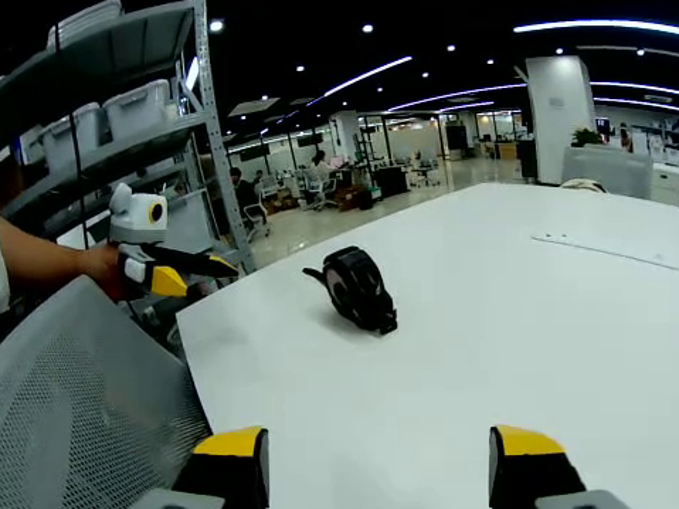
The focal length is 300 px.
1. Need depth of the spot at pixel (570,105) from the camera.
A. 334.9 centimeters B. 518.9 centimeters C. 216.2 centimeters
A
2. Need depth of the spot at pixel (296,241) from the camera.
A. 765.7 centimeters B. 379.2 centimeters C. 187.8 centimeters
B
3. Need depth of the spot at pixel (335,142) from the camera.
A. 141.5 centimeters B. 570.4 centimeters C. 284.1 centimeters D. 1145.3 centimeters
B
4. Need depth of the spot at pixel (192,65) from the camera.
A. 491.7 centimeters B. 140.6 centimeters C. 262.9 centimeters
C
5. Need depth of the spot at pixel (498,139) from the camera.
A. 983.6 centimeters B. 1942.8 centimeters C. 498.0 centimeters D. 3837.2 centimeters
C
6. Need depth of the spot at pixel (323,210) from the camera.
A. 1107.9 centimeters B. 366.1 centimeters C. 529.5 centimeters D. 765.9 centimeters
C
